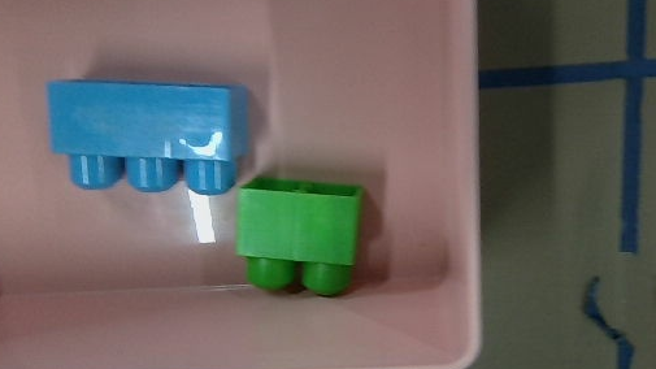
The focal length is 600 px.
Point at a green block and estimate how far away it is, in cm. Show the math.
Position in the image: (291, 221)
Edge pixels: (238, 230), (356, 241)
Apparent size = √((356 − 238)² + (241 − 230)²) = 119 px
Actual size ≈ 6.2 cm
Distance = focal length × actual size ÷ apparent size = 600 × 6.2 ÷ 119 = 31.3 cm
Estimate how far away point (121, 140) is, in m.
0.308
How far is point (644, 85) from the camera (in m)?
0.329
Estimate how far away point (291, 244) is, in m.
0.318
